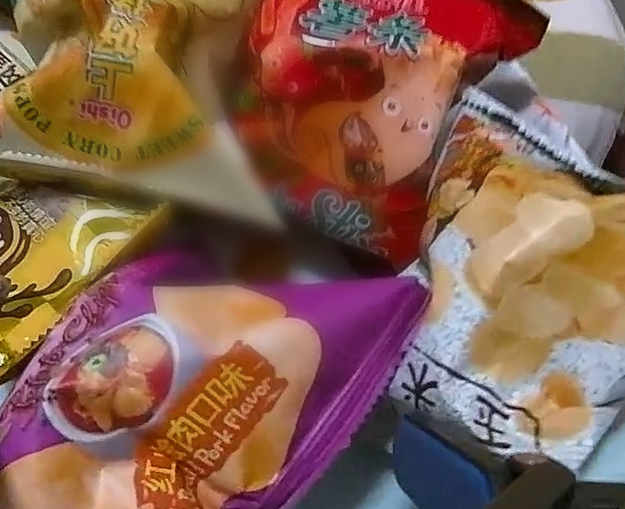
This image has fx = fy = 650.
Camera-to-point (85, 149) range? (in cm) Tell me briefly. Estimated at 20.0cm.
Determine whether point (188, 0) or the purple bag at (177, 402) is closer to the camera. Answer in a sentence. The purple bag at (177, 402) sits closer.
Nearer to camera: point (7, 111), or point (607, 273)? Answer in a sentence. That would be point (607, 273).
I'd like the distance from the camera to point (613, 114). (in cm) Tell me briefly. Estimated at 63.1cm.
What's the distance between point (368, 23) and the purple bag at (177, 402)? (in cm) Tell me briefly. Roughly 14.7cm in a straight line.
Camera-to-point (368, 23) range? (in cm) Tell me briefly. Maybe 22.2cm.
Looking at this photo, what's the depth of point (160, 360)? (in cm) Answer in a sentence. I'd estimate 15.9cm.
